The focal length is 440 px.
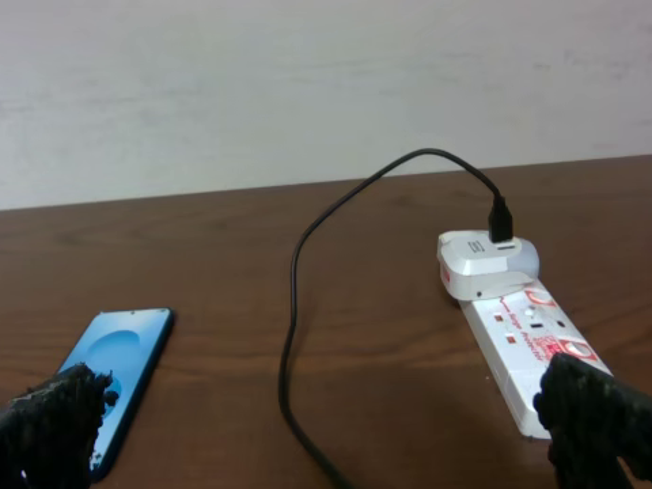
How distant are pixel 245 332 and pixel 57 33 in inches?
17.40

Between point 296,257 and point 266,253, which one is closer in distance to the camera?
point 296,257

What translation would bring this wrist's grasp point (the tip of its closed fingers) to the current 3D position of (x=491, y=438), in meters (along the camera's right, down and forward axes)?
(0.103, 0.082, 0.173)

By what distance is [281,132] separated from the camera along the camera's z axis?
58.2cm

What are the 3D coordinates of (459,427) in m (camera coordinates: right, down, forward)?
(0.083, 0.114, 0.277)

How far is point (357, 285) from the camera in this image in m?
0.409

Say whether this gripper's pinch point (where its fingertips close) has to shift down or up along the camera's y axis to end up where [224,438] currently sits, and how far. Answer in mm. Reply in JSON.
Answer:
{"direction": "down", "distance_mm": 90}

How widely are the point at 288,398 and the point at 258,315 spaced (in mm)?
96

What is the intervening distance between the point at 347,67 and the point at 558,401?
51.9 centimetres

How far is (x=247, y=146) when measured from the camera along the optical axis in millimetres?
591

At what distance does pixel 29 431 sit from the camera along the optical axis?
70 mm

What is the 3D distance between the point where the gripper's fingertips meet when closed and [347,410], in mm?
212

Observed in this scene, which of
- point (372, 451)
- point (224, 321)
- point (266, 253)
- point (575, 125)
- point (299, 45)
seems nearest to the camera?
point (372, 451)

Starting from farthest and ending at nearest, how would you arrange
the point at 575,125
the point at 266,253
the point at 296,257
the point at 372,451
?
the point at 575,125 → the point at 266,253 → the point at 296,257 → the point at 372,451

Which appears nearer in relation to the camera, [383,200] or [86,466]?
[86,466]

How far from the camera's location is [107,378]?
1.054ft

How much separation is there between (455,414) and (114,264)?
1.238 ft

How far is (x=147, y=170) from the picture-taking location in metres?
0.606

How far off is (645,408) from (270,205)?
51.3 centimetres

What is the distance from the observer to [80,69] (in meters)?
0.536

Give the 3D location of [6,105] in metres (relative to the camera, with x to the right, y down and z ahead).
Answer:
(-0.420, -0.183, 0.557)

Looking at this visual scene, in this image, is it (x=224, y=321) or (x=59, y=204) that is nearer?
(x=224, y=321)

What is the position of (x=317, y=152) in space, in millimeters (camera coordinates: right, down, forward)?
(-13, -124, 598)

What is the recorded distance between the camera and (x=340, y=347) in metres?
0.343

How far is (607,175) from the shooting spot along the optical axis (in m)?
0.564

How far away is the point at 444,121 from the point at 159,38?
1.220 feet

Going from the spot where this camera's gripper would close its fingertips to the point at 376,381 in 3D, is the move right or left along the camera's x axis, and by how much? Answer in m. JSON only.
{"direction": "right", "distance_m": 0.039}
